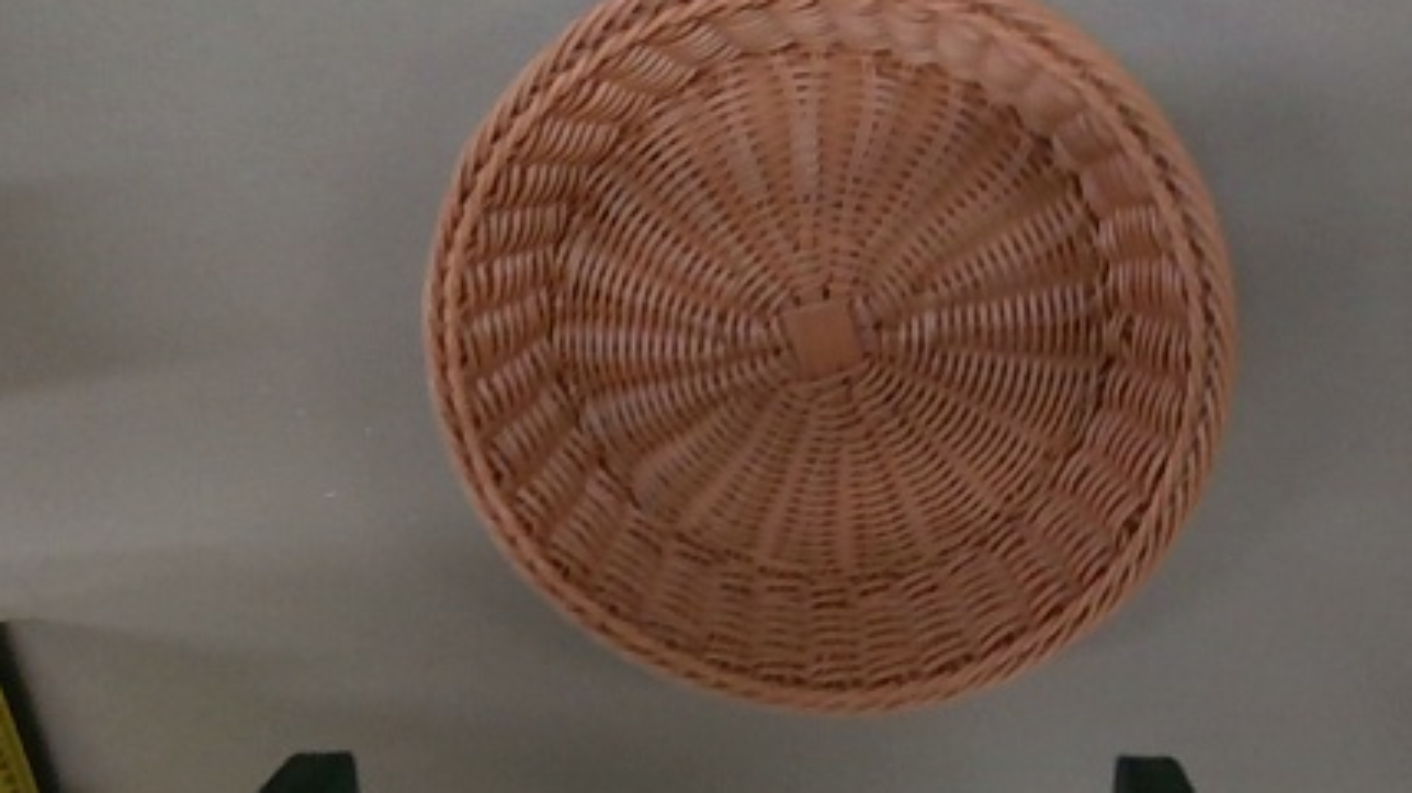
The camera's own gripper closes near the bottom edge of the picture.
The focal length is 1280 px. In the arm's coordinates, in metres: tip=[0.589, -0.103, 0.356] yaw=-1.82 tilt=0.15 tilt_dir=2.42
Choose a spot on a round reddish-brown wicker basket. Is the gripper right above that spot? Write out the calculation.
Round reddish-brown wicker basket: at (827, 314)
Where the gripper would land: (862, 244)
Offset right in the picture ≈ -0.013 m
Offset up in the picture ≈ -0.028 m
Picture right, in the arm's axes = (cos(yaw), sin(yaw)) = (cos(-1.82), sin(-1.82)) = (-0.247, -0.969)
Picture up, in the arm's axes = (-sin(yaw), cos(yaw)) = (0.969, -0.247)
Move = offset right * picture right + offset up * picture up = -0.013 * (-0.247, -0.969) + (-0.028) * (0.969, -0.247) = (-0.024, 0.020) m
Goal = tip + move = (0.589, -0.103) + (-0.024, 0.020) = (0.565, -0.083) m
Distance to move = sqrt((-0.024)^2 + 0.020^2) = 0.031 m
Lined up (within 0.02 m)? 0.031 >= 0.02, so no
